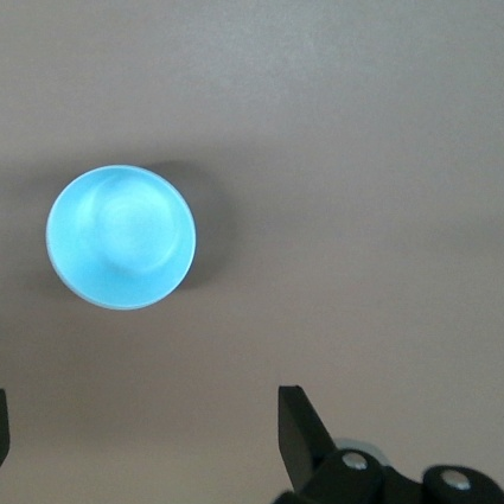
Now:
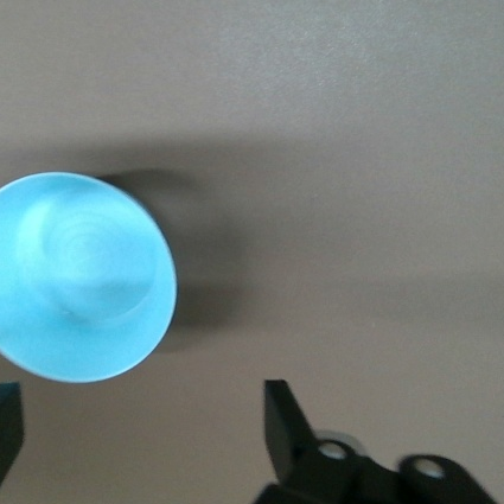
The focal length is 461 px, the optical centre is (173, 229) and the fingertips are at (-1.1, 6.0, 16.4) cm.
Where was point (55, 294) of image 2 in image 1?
[103, 253]
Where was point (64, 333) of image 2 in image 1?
[112, 279]
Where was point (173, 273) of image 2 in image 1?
[194, 232]
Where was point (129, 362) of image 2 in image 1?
[160, 294]
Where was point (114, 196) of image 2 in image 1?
[149, 180]
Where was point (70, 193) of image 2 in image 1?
[114, 181]
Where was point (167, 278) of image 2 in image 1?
[189, 236]
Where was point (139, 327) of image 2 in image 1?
[166, 271]
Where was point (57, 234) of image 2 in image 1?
[104, 211]
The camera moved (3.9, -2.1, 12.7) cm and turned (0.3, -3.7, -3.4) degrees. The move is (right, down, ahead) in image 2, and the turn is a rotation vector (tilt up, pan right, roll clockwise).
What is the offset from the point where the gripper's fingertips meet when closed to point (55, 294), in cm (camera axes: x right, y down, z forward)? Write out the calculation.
Same point in image 1: (103, 253)
Lens distortion: small
Corrected for the turn = (103, 253) rotated by (-0.3, 3.7, 3.4) degrees = (132, 252)
Parallax in x = 132 − 55 = 77 px
Pixels from centre = 132 − 173 = -41 px
Depth = (focal length × move right − pixels from centre × move ahead) / parallax = (461 × 3.9 − (-41) × 12.7) / 77 = (1797.9 − (-520.7)) / 77 = 2318.6 / 77 = 30.1 cm
Right of the camera = (x − centre x) × depth / focal length = (55 − 173) × 30.1 / 461 = -7.7 cm
Down from the camera = (y − centre y) × depth / focal length = (294 − 229) × 30.1 / 461 = 4.2 cm
From the fingertips = (right, down, depth) − fingertips = (-7.7, 4.2, 30.1) − (-1.1, 6.0, 16.4) = (-6.6, -1.8, 13.7) cm
Would the fingertips close on that exact spot? no
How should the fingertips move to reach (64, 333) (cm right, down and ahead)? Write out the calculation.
Same point in image 1: (112, 279)
Lens distortion: small
Corrected for the turn = (112, 279) rotated by (-0.3, 3.7, 3.4) degrees = (139, 278)
Parallax in x = 139 − 64 = 75 px
Pixels from centre = 139 − 173 = -34 px
Depth = (focal length × move right − pixels from centre × move ahead) / parallax = (461 × 3.9 − (-34) × 12.7) / 75 = (1797.9 − (-431.8)) / 75 = 2229.7 / 75 = 29.7 cm
Right of the camera = (x − centre x) × depth / focal length = (64 − 173) × 29.7 / 461 = -7.0 cm
Down from the camera = (y − centre y) × depth / focal length = (333 − 229) × 29.7 / 461 = 6.7 cm
From the fingertips = (right, down, depth) − fingertips = (-7.0, 6.7, 29.7) − (-1.1, 6.0, 16.4) = (-5.9, 0.7, 13.3) cm
Would the fingertips close on that exact spot? no
